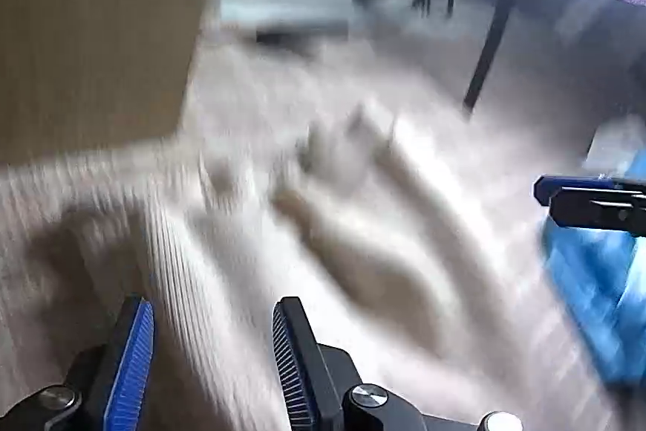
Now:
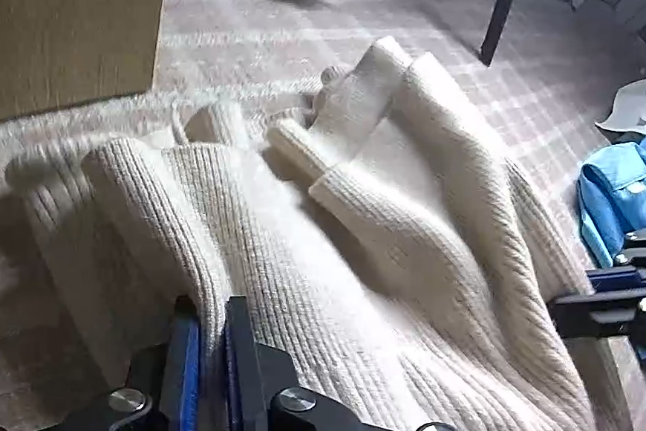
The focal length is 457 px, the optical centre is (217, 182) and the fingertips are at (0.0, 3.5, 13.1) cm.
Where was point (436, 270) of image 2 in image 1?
[415, 303]
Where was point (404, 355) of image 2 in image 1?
[386, 373]
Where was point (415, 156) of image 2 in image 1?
[398, 203]
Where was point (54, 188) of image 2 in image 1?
[104, 228]
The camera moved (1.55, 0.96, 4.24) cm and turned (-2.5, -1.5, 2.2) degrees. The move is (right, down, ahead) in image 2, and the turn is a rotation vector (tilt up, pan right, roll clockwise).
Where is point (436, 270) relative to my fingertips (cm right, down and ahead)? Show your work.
Match in image 1: (415, 303)
Lens distortion: too large to triangulate
Depth by eye ~ 16.9 cm
Right of the camera ~ 9.0 cm
Down from the camera ~ 3.6 cm
From the fingertips = (right, down, depth) - fingertips = (9.0, 3.6, 16.9) - (0.0, 3.5, 13.1) = (9.0, 0.1, 3.8) cm
Would the fingertips close on that exact spot? no
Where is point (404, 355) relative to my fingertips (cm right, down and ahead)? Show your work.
Match in image 1: (386, 373)
Lens distortion: too large to triangulate
Depth by eye ~ 14.6 cm
Right of the camera ~ 6.7 cm
Down from the camera ~ 6.2 cm
From the fingertips = (right, down, depth) - fingertips = (6.7, 6.2, 14.6) - (0.0, 3.5, 13.1) = (6.7, 2.7, 1.5) cm
Would the fingertips close on that exact spot? no
